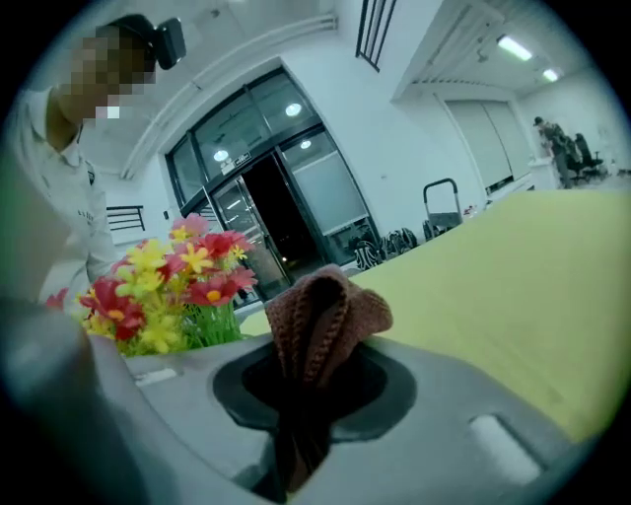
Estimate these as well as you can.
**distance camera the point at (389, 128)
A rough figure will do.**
approx. 1.9 m

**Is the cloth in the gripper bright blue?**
No, the cloth in the gripper is brown.

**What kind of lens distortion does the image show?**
Strong fisheye distortion with dark corners

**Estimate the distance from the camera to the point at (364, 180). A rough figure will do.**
approx. 2.1 m

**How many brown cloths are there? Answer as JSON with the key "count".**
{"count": 1}

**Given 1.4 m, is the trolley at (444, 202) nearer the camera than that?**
no

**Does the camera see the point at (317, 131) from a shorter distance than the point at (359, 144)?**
no

